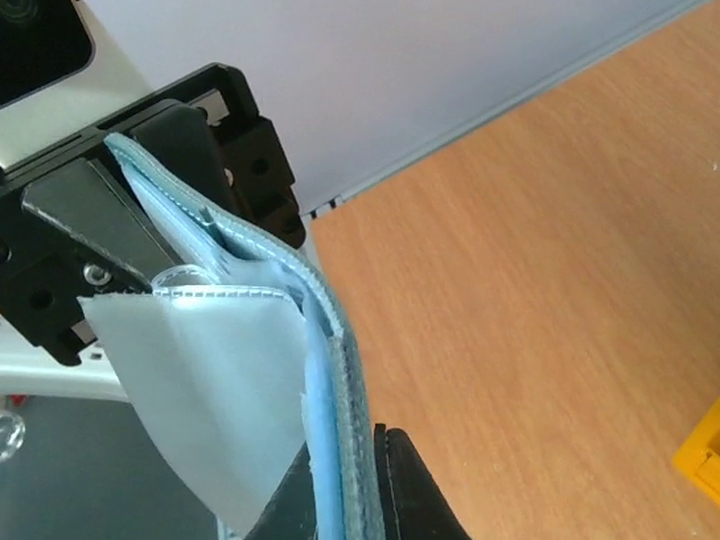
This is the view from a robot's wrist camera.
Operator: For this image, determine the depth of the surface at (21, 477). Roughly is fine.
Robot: 25 inches
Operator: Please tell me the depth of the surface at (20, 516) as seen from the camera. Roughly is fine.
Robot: 24 inches
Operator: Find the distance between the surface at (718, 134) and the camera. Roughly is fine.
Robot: 19 inches
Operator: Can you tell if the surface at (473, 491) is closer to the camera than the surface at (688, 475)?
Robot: No
